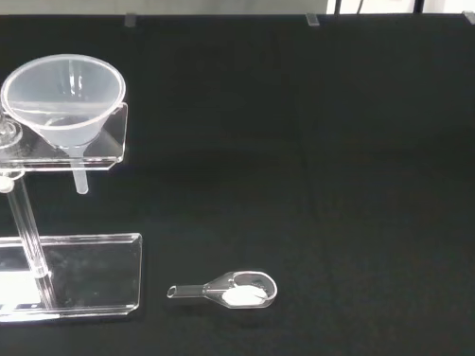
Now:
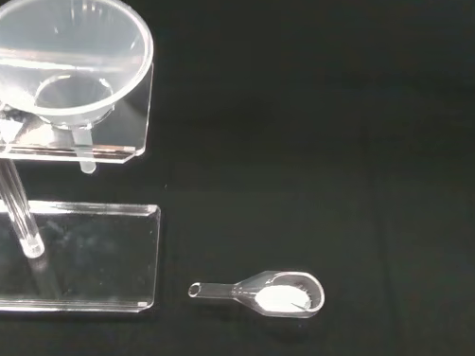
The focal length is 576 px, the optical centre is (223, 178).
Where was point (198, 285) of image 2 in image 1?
[174, 287]
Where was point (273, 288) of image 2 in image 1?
[237, 287]
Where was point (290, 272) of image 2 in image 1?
[248, 271]
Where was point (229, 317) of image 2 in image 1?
[201, 313]
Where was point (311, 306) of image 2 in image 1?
[268, 297]
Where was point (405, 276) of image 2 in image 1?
[344, 274]
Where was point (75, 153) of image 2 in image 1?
[70, 164]
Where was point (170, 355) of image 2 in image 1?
[154, 343]
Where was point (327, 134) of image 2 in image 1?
[277, 173]
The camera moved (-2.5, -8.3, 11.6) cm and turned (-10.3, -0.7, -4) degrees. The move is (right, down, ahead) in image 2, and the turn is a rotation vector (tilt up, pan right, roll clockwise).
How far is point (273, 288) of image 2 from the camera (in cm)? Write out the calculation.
Same point in image 1: (237, 287)
Lens distortion: small
Without the rotation = (237, 287) rotated by (10.3, 0.7, 4) degrees = (240, 183)
Disparity in y = 183 - 288 = -105 px
Pixels from centre = 183 - 178 = 5 px
Depth = (focal length * move down - pixels from centre * move ahead) / disparity = (576 * (-8.3) - 5 * 11.6) / (-105) = (-4780.8 - 58) / (-105) = -4838.8 / (-105) = 46.1 cm
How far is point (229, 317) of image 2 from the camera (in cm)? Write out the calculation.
Same point in image 1: (201, 313)
Lens distortion: small
Without the rotation = (201, 313) rotated by (10.3, 0.7, 4) degrees = (203, 206)
Disparity in y = 206 - 317 = -111 px
Pixels from centre = 206 - 178 = 28 px
Depth = (focal length * move down - pixels from centre * move ahead) / disparity = (576 * (-8.3) - 28 * 11.6) / (-111) = (-4780.8 - 324.8) / (-111) = -5105.6 / (-111) = 46.0 cm
